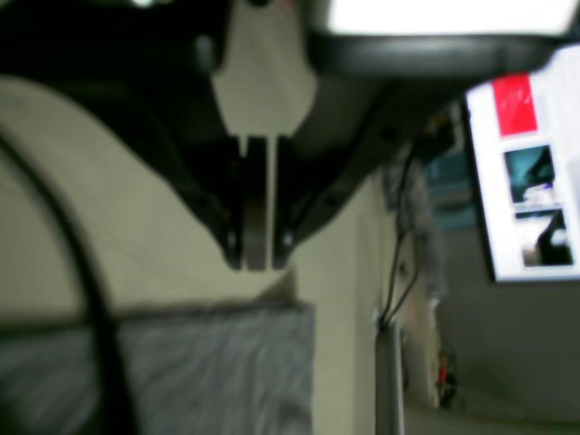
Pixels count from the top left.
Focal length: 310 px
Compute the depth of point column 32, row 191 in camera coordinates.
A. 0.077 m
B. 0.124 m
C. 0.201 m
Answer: B. 0.124 m
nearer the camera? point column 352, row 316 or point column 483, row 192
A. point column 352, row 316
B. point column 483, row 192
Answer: A. point column 352, row 316
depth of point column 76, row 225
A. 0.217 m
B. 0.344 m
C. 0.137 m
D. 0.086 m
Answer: C. 0.137 m
